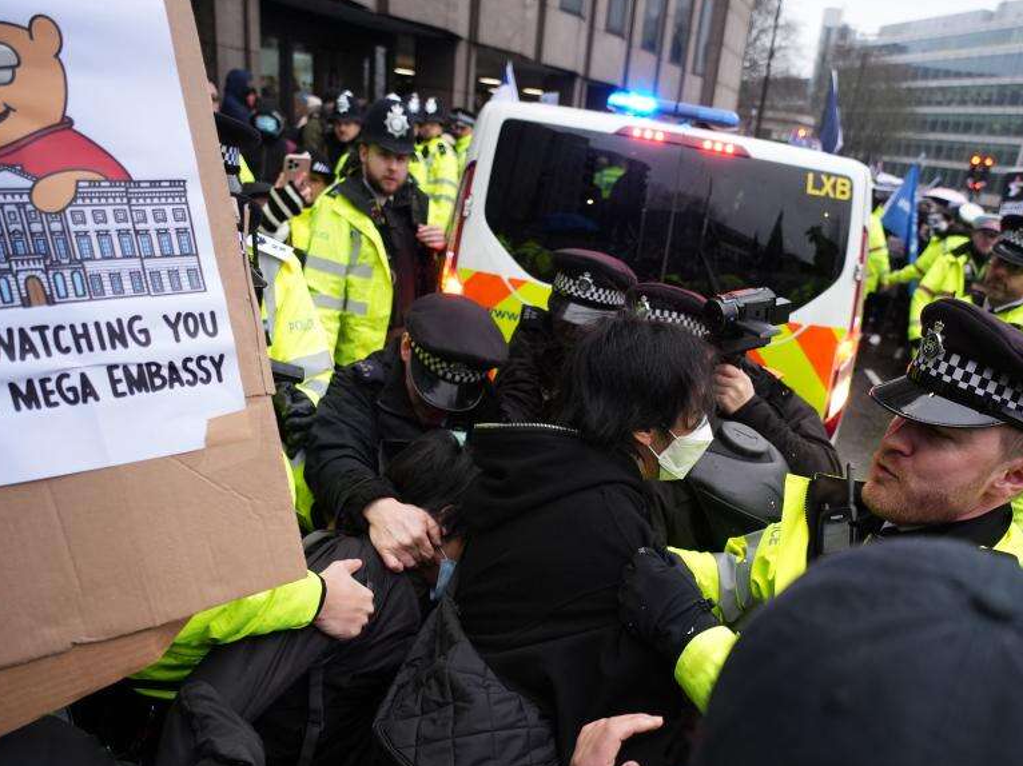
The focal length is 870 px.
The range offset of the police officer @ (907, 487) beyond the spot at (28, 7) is 47.5 centimeters.
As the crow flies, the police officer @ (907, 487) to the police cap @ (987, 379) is 17.9 centimeters.
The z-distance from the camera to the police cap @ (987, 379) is 116.5 centimeters.
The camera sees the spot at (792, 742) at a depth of 51.3 centimeters.
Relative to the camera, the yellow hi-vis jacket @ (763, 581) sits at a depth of 124.1 centimeters.
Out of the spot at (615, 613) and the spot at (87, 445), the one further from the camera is the spot at (615, 613).
